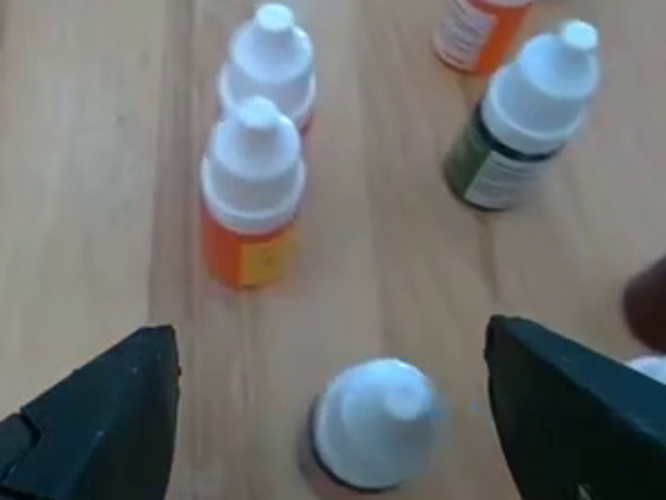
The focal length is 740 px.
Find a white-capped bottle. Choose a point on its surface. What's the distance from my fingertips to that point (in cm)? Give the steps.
Where the fingertips would meet: pixel (327, 340), depth ≈ 11.0 cm
White-capped bottle: pixel (372, 424), depth ≈ 10.0 cm
Ahead = object depth − fingertip depth = 10.0 − 11.0 = -1.0 cm
Right of the fingertips ≈ 0.5 cm
Down from the fingertips ≈ 1.0 cm
Straight-line distance = √(ahead² + right² + down²) = √((-1.0)² + 0.5² + 1.0²) = 1.5 cm
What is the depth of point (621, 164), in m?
0.17
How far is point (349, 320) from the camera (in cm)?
15.1
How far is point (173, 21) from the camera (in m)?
0.18
